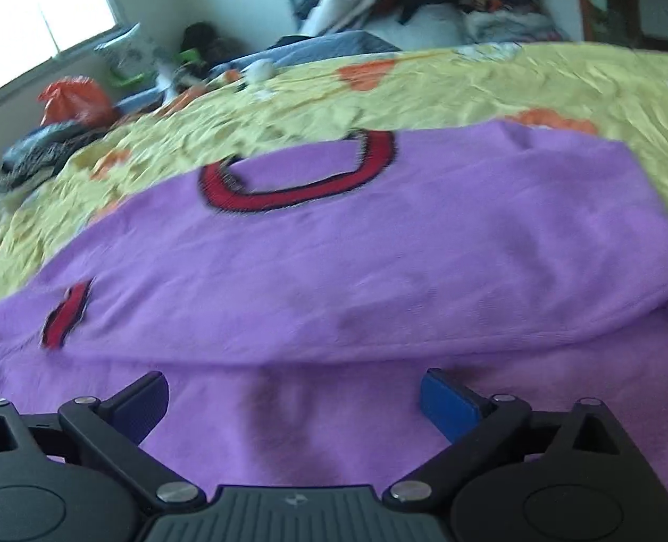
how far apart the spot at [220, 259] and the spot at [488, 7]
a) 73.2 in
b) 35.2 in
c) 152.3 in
a
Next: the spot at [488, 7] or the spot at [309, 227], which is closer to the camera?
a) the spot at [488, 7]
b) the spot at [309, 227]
b
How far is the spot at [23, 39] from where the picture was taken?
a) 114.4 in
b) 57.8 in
b
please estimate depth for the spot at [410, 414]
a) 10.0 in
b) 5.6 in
b
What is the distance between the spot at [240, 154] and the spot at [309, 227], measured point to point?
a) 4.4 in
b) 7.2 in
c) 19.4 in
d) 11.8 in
b
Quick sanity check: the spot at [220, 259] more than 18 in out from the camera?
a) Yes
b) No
b
